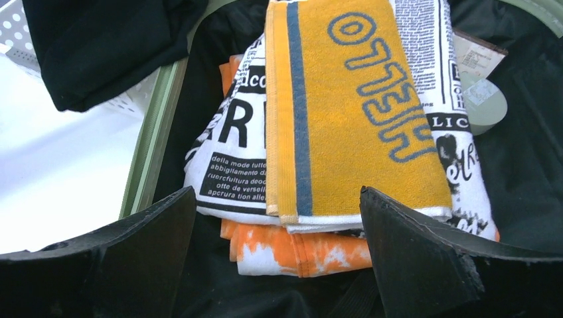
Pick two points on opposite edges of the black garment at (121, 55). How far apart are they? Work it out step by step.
Real size ≈ 13.9 cm
Endpoints: (37, 55), (186, 55)
Apparent size = 186 − 37 = 149 px
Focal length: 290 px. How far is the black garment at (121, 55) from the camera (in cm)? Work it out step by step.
Depth = focal length × real size ÷ apparent size = 290 × 13.9 ÷ 149 = 27.1 cm
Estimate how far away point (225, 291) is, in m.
0.239
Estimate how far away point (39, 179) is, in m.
0.330
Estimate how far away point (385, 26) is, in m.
0.278
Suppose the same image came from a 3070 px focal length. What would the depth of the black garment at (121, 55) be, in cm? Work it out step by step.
Depth = focal length × real size ÷ apparent size = 3070 × 13.9 ÷ 149 = 286.4 cm
